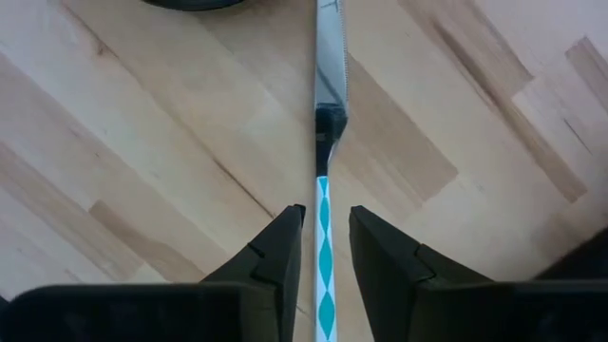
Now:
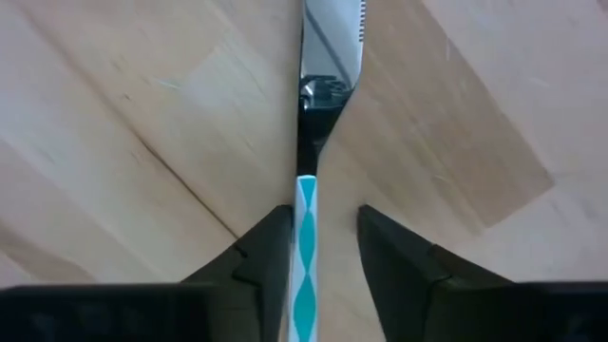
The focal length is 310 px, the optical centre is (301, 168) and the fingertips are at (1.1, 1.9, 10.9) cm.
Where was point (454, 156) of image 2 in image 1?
[400, 160]
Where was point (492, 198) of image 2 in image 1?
[424, 183]
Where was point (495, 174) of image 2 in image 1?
[424, 169]
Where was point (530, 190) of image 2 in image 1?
[446, 177]
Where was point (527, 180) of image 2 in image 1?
[443, 171]
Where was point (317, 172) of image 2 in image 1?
[328, 173]
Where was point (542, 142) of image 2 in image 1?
[448, 149]
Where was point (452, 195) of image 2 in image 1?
[401, 183]
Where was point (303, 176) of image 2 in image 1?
[320, 176]
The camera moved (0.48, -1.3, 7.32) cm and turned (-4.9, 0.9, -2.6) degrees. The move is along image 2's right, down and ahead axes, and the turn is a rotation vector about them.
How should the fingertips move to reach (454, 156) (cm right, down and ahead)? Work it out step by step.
In image 1: (400, 160)
Lens distortion: small
Without the rotation = (400, 160) rotated by (4.9, -0.9, 2.6) degrees = (396, 138)
Shift in x = 396 - 454 = -58 px
Pixels from centre = 396 - 301 = 95 px
Depth = (focal length × move right - pixels from centre × move ahead) / shift = (310 × 0.48 - 95 × 7.32) / (-58) = (148.8 - 695.4) / (-58) = -546.6 / (-58) = 9.4 cm
Right of the camera = (x - centre x) × depth / focal length = (454 - 301) × 9.4 / 310 = 4.6 cm
Down from the camera = (y - centre y) × depth / focal length = (156 - 168) × 9.4 / 310 = -0.4 cm
Offset = (right, down, depth) - fingertips = (4.6, -0.4, 9.4) - (1.1, 1.9, 10.9) = (3.5, -2.3, -1.5) cm
Between the fingers? no
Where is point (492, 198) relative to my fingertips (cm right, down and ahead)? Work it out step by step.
In image 1: (424, 183)
Lens distortion: small
Without the rotation = (424, 183) rotated by (4.9, -0.9, 2.6) degrees = (418, 162)
Shift in x = 418 - 492 = -74 px
Pixels from centre = 418 - 301 = 117 px
Depth = (focal length × move right - pixels from centre × move ahead) / shift = (310 × 0.48 - 117 × 7.32) / (-74) = (148.8 - 856.44) / (-74) = -707.64 / (-74) = 9.6 cm
Right of the camera = (x - centre x) × depth / focal length = (492 - 301) × 9.6 / 310 = 5.9 cm
Down from the camera = (y - centre y) × depth / focal length = (198 - 168) × 9.6 / 310 = 0.9 cm
Offset = (right, down, depth) - fingertips = (5.9, 0.9, 9.6) - (1.1, 1.9, 10.9) = (4.8, -1.0, -1.3) cm
Between the fingers? maybe
